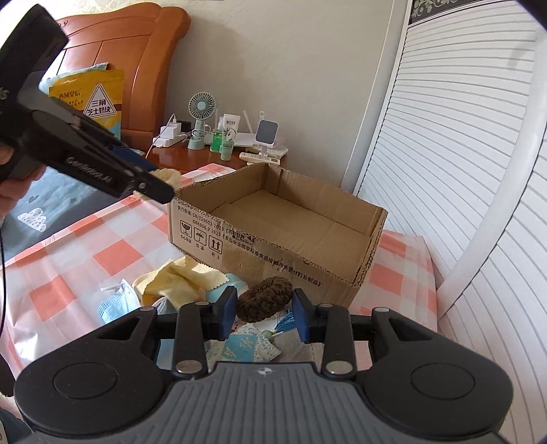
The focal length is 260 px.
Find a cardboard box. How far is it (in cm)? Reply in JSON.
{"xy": [257, 222], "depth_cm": 40.3}
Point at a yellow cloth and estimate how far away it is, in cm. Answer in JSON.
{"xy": [185, 279], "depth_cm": 25.0}
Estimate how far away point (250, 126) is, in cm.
99.9
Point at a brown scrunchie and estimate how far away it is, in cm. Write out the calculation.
Pixel: (266, 298)
Endpoints: (255, 285), (273, 314)
Span in pixels = sqrt((273 - 255)^2 + (314 - 285)^2) = 34 px
Actual span ≈ 1.9 cm
Distance = focal length * actual span / span in pixels = 260 * 1.9 / 34 = 14.5 cm
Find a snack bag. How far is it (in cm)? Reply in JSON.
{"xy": [95, 93], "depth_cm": 55.8}
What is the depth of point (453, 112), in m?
0.426
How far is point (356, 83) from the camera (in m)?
0.858
